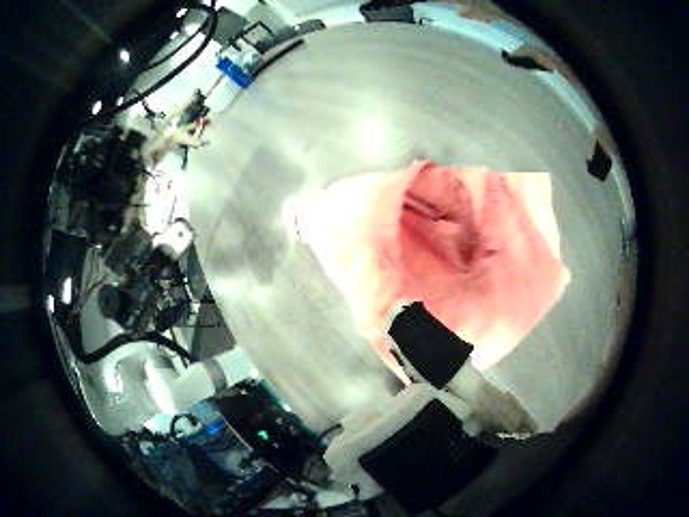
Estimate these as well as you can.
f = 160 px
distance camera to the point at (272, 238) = 11.0 in.
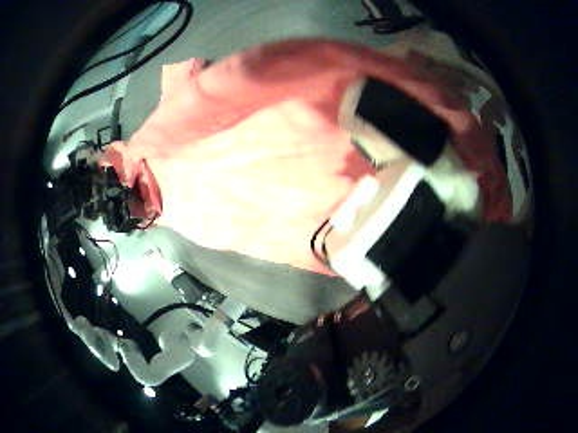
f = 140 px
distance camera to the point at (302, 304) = 8.9 in.
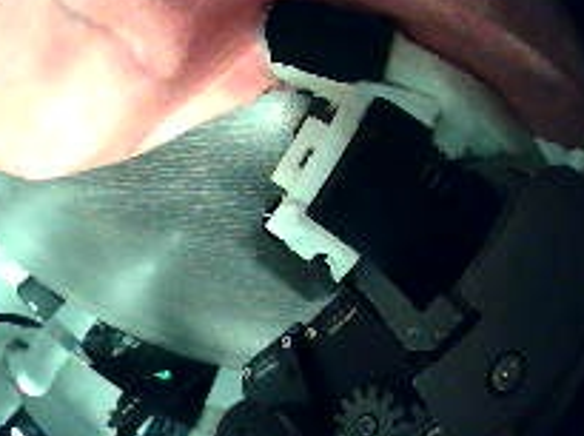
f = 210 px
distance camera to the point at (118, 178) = 3.1 in.
